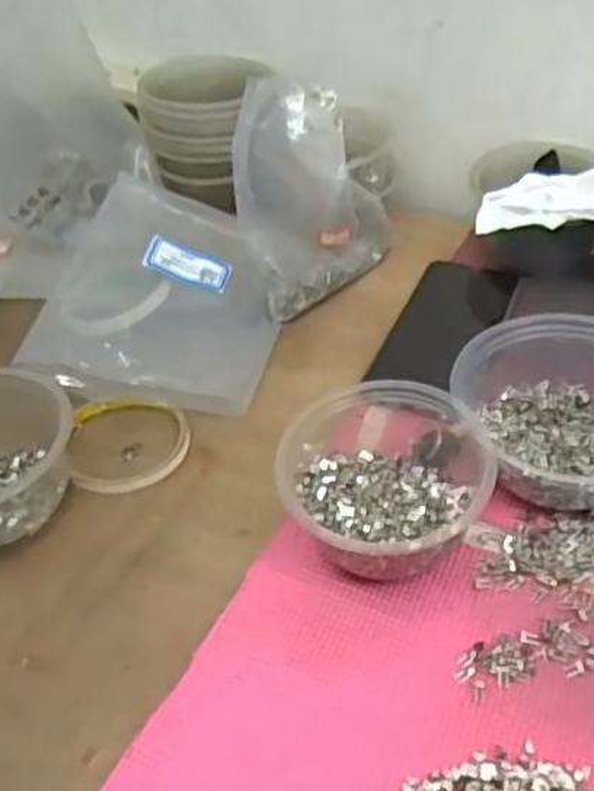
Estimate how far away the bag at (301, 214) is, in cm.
63.5
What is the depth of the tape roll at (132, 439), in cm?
54.9
